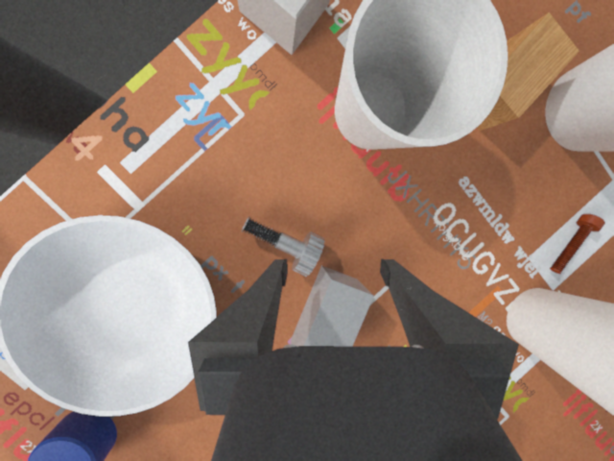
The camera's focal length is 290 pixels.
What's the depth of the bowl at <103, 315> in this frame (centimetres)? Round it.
About 20 centimetres from the camera.
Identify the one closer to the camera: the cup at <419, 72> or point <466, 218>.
The cup at <419, 72> is closest.
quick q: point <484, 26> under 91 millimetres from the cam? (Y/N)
N
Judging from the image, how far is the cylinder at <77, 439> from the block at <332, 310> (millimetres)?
I get 178 millimetres.
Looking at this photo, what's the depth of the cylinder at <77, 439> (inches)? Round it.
That's 7 inches.
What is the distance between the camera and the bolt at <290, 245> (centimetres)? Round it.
Roughly 19 centimetres from the viewpoint.
